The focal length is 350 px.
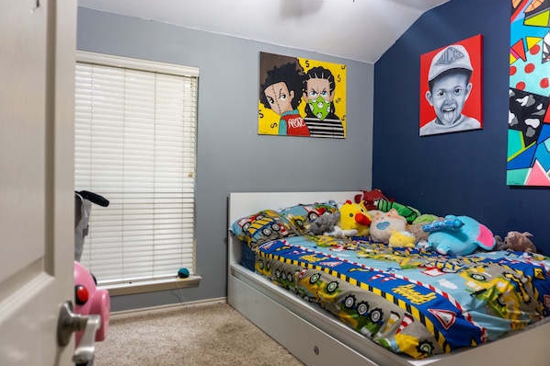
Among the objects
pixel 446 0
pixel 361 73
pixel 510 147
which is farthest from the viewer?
pixel 361 73

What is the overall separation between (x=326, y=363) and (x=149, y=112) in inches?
84.4

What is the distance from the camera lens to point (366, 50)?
3463 millimetres

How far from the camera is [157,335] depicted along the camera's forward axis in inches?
92.3

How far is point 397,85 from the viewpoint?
338 cm

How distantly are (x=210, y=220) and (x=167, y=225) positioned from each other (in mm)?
343

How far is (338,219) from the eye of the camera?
2945 millimetres

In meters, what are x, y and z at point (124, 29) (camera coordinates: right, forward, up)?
(-1.13, 2.64, 1.15)

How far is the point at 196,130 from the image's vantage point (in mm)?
2907

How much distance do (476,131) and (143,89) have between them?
8.39 feet

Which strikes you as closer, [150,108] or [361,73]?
[150,108]

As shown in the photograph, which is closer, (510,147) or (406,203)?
(510,147)

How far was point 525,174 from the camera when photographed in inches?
92.3

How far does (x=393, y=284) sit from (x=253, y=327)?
1.23 metres

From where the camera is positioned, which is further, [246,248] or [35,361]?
[246,248]

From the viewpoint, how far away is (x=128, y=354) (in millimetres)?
2079

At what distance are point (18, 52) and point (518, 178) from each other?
2.76 m

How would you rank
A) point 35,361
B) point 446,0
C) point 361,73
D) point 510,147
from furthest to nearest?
point 361,73 → point 446,0 → point 510,147 → point 35,361

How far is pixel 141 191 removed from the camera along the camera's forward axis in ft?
8.92

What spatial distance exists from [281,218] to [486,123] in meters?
1.67

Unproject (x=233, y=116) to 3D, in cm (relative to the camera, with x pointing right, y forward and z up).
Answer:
(-36, 302, 57)

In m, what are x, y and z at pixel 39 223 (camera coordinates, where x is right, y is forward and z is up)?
(-0.32, 0.47, -0.06)

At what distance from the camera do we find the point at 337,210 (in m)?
3.06
